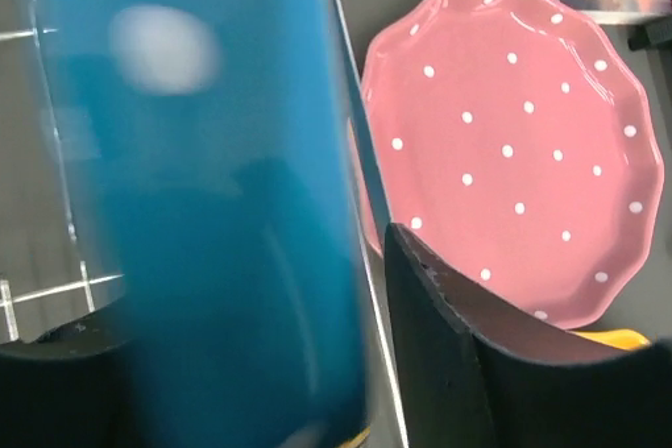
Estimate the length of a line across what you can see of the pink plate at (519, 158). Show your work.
Physical size ≈ 19.7 cm
Opposite edges: (382, 31), (649, 245)
Apparent size = √((649 - 382)² + (245 - 31)²) = 342 px
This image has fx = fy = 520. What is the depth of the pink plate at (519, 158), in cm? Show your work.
Distance from the camera = focal length × physical size / apparent size = 520 × 19.7 / 342 = 30.0 cm
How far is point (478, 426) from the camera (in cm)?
6.3
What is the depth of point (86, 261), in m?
0.233
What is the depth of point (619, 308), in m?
0.307
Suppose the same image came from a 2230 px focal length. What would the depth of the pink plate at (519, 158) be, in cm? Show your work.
Distance from the camera = focal length × physical size / apparent size = 2230 × 19.7 / 342 = 128.5 cm
